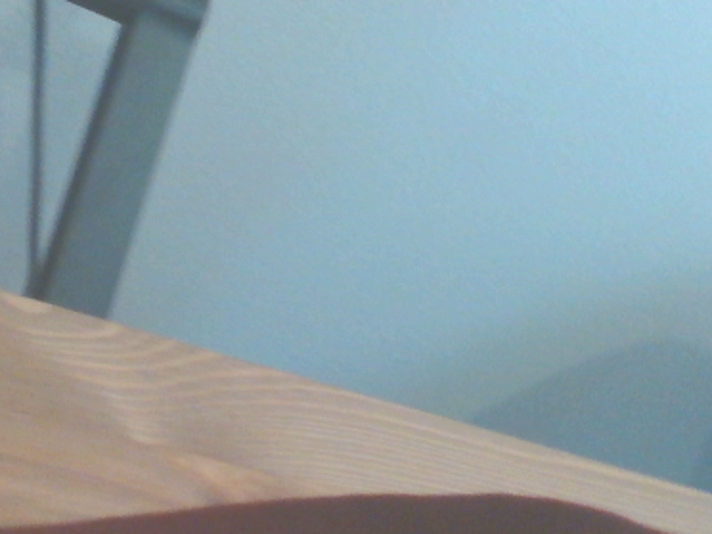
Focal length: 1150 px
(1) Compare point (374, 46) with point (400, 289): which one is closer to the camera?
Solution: Point (374, 46).
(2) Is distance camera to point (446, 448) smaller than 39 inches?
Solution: Yes.
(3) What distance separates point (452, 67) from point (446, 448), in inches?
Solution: 9.7 inches.
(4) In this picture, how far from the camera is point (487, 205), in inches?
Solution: 26.3 inches.
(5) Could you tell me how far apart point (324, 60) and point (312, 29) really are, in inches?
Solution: 0.8 inches.
